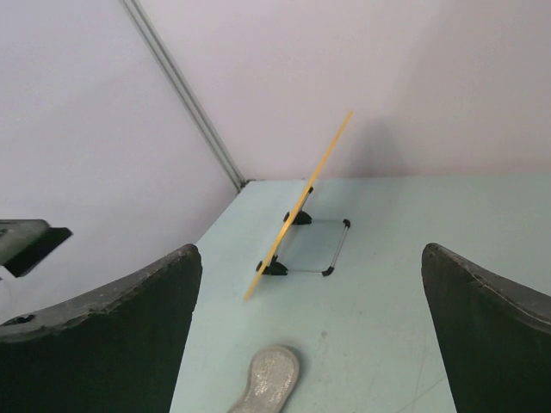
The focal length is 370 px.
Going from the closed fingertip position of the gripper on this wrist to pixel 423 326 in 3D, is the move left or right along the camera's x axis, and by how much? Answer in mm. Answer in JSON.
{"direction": "right", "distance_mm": 212}

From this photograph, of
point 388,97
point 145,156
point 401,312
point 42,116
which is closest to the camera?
point 401,312

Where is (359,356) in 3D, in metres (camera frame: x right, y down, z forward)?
(0.129, 0.230, 0.555)

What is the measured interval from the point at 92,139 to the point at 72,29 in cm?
24.4

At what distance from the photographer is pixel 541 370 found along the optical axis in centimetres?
6.5

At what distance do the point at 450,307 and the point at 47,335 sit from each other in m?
0.10

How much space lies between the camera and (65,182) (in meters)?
0.87

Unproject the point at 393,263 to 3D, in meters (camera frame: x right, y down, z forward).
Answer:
(0.220, 0.106, 0.668)

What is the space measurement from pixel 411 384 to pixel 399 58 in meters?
0.58

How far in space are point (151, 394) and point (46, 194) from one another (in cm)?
86.2

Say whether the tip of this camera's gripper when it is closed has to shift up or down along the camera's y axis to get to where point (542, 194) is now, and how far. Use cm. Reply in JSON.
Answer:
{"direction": "up", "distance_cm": 4.0}

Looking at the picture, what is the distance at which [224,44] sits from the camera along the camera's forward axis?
908 millimetres

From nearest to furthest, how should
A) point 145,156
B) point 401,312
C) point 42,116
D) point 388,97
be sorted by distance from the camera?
1. point 401,312
2. point 388,97
3. point 42,116
4. point 145,156

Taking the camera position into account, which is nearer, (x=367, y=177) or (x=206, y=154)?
(x=367, y=177)

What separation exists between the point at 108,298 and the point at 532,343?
0.313 feet

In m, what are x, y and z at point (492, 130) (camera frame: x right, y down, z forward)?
(0.431, -0.152, 0.694)

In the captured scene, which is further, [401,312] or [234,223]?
[234,223]

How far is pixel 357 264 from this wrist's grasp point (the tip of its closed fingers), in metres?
0.58

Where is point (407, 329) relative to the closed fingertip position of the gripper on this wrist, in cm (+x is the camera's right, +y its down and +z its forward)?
(19.0, 17.2, 40.5)

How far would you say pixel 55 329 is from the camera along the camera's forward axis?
7.3 cm

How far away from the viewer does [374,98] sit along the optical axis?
790 mm

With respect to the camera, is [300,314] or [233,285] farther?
[233,285]

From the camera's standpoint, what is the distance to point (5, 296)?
78.7 centimetres

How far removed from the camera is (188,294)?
13.7cm

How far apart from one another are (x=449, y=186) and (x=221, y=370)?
58.3 centimetres

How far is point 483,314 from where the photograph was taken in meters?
0.09

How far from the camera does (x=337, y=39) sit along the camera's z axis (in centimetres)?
74.5
